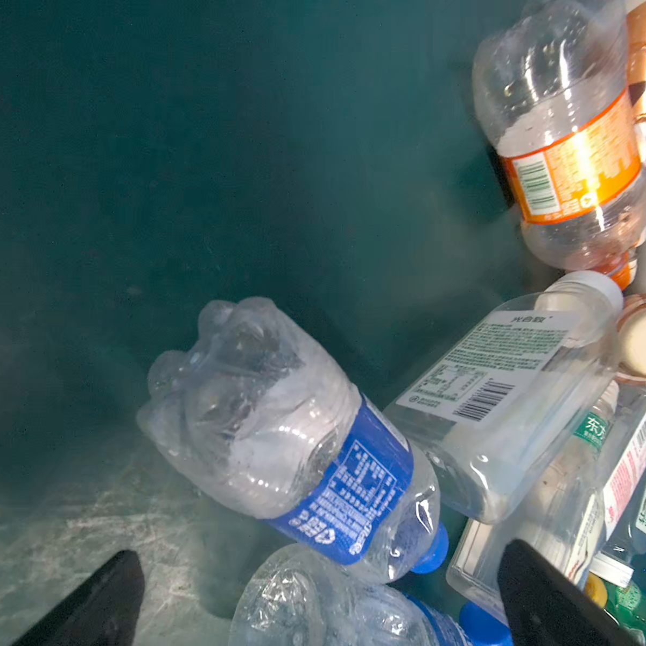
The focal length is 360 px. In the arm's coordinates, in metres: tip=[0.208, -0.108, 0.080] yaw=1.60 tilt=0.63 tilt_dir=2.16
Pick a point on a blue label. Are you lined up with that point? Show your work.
Blue label: at (334, 521)
Where the gripper would land if lowered straight down: (287, 530)
Offset right in the picture ≈ 0.016 m
Offset up in the picture ≈ -0.001 m
Picture right, in the arm's axes = (cos(yaw), sin(yaw)) = (cos(1.60), sin(1.60)) = (-0.029, 1.000)
Picture up, in the arm's axes = (-sin(yaw), cos(yaw)) = (-1.000, -0.029)
Move = offset right × picture right + offset up × picture up = 0.016 × (-0.029, 1.000) + (-0.001) × (-1.000, -0.029) = (0.001, 0.016) m
Goal = tip + move = (0.208, -0.108) + (0.001, 0.016) = (0.209, -0.092) m
Distance to move = √(0.001² + 0.016²) = 0.016 m
Lined up (within 0.02 m)? 0.016 < 0.02, so yes
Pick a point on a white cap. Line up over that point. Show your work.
White cap: at (592, 279)
Where the gripper would land if lowered straight down: (287, 530)
Offset right in the picture ≈ 0.206 m
Offset up in the picture ≈ 0.072 m
Picture right, in the arm's axes = (cos(yaw), sin(yaw)) = (cos(1.60), sin(1.60)) = (-0.029, 1.000)
Picture up, in the arm's axes = (-sin(yaw), cos(yaw)) = (-1.000, -0.029)
Move = offset right × picture right + offset up × picture up = 0.206 × (-0.029, 1.000) + 0.072 × (-1.000, -0.029) = (-0.078, 0.204) m
Goal = tip + move = (0.208, -0.108) + (-0.078, 0.204) = (0.130, 0.096) m
Distance to move = √((-0.078)² + 0.204²) = 0.218 m
Lined up already (within 0.02 m)? 0.218 ≥ 0.02, so no
